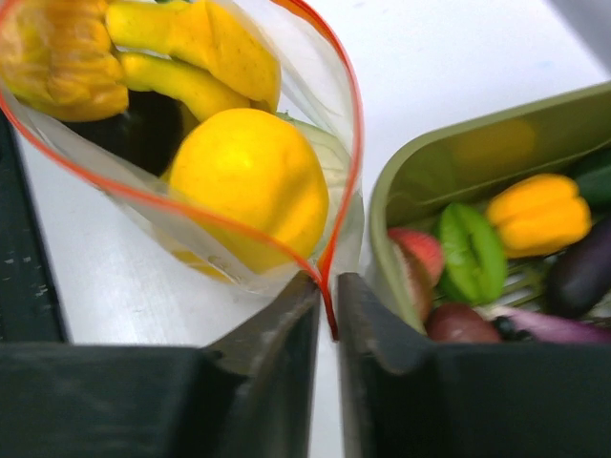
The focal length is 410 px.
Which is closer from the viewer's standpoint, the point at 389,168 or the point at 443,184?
the point at 389,168

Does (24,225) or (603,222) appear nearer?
(603,222)

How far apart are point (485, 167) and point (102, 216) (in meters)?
0.368

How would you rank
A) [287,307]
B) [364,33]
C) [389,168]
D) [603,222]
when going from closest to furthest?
[287,307] → [389,168] → [603,222] → [364,33]

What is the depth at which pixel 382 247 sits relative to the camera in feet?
0.802

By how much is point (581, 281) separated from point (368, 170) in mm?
233

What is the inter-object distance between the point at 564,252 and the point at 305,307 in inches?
13.95

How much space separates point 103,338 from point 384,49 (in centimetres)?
45.4

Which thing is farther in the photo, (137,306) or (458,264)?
(137,306)

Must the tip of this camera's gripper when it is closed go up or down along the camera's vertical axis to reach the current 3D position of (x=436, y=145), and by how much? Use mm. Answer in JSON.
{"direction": "up", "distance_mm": 75}

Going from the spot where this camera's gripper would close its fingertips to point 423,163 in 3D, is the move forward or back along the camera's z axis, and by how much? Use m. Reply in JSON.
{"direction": "forward", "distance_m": 0.143}

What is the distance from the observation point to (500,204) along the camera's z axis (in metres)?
0.362

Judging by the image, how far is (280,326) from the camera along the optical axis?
90 mm

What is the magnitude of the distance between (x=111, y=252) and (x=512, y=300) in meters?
0.390

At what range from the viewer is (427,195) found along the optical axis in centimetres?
35.0

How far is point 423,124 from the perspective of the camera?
480 millimetres

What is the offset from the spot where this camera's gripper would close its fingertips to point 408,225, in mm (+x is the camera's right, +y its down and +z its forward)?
(92, -21, 246)

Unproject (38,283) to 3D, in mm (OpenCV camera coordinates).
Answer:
(-247, 51, 399)

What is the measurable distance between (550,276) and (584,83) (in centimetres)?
31.5

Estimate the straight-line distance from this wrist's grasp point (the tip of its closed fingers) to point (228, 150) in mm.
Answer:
61

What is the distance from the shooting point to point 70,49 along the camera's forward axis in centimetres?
16.4

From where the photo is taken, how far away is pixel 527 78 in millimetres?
512

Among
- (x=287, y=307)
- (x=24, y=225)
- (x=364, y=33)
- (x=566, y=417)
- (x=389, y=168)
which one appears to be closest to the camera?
(x=566, y=417)

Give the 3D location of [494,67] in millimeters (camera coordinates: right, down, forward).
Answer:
(246, -211, 517)

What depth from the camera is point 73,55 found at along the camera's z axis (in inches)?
6.47

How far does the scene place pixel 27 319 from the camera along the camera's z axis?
38.7cm

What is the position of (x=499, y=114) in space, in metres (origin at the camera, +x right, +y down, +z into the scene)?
(0.140, -0.083, 0.285)
